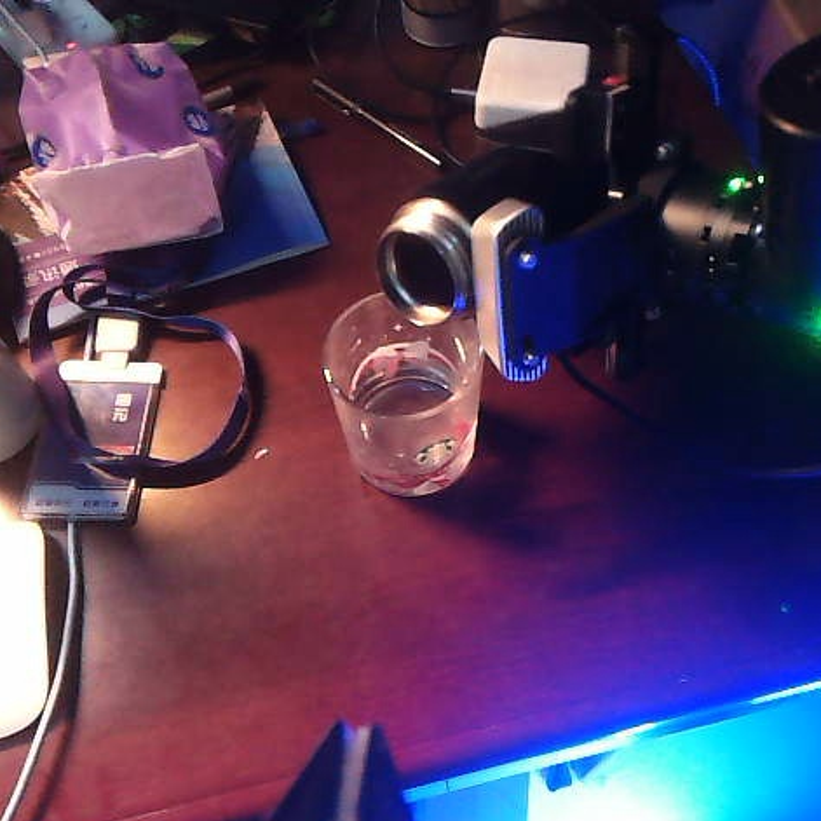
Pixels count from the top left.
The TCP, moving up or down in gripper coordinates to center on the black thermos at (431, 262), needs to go 2.3 cm down.
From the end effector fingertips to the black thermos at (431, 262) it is 25.7 cm.
